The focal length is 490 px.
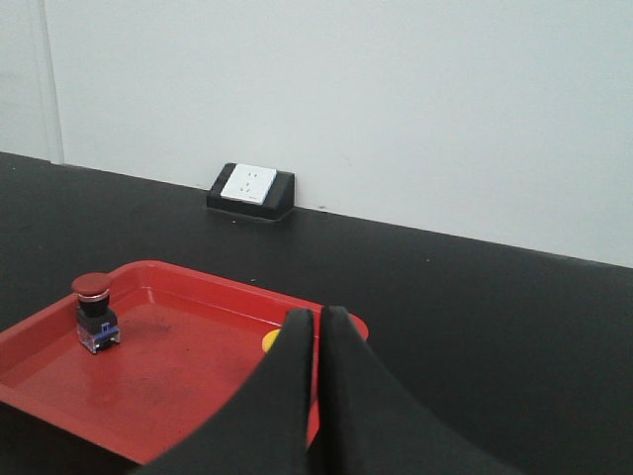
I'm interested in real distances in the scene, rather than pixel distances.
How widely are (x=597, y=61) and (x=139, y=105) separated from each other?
0.833 metres

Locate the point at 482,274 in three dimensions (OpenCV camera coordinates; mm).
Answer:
(254, 81, 750)

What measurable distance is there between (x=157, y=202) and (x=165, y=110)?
0.198 metres

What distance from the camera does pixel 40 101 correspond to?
43.42 inches

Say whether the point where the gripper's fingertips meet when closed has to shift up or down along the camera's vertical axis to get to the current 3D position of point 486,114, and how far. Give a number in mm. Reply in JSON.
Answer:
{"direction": "up", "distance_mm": 205}

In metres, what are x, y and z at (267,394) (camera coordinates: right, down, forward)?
(-0.008, 0.028, 0.079)

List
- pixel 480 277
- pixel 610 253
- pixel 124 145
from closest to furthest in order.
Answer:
pixel 480 277
pixel 610 253
pixel 124 145

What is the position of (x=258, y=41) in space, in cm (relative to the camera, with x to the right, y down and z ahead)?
(-10.3, -32.6, 88.8)

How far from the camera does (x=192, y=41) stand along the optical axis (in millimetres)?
931

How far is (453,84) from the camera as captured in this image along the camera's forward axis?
80.4 cm

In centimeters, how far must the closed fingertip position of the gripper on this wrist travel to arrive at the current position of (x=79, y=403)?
41.4

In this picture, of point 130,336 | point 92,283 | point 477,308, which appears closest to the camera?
point 92,283

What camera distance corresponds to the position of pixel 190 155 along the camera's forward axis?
1023mm

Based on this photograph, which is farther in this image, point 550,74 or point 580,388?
point 550,74

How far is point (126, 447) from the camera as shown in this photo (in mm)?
377

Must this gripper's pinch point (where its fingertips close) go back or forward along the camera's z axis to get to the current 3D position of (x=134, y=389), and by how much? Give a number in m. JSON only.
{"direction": "forward", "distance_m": 0.348}

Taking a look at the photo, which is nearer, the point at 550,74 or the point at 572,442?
the point at 572,442

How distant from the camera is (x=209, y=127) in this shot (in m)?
0.984

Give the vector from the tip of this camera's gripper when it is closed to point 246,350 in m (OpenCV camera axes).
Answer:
(-0.075, 0.111, 0.416)

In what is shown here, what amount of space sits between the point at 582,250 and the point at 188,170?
76.1 centimetres

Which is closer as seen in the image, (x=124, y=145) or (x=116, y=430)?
(x=116, y=430)

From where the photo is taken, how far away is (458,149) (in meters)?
0.837

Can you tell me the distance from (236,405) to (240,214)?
84.7 cm

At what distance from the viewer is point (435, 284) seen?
714 mm

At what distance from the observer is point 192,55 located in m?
0.943

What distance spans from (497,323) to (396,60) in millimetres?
453

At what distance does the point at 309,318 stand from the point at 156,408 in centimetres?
39.2
